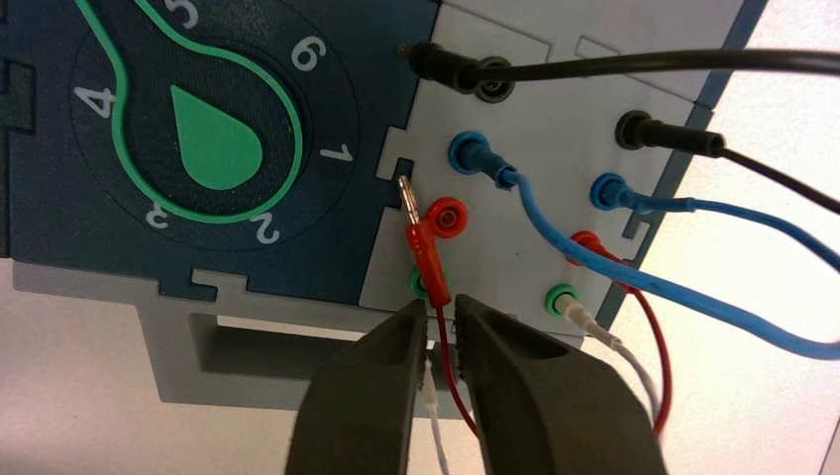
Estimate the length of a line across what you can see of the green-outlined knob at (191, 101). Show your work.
Physical size ~ 3.7 cm
Edges: (111, 123), (278, 79)
Apparent size = sqrt((278 - 111)**2 + (123 - 79)**2) = 173 px
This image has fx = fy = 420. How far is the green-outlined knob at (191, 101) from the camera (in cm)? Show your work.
Distance from the camera = focal length * physical size / apparent size = 420 * 3.7 / 173 = 9.0 cm
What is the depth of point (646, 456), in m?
0.070
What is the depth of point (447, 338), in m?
0.153
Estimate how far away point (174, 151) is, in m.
0.097
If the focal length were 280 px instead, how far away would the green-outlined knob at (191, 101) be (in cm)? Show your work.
Distance from the camera = focal length * physical size / apparent size = 280 * 3.7 / 173 = 6.0 cm
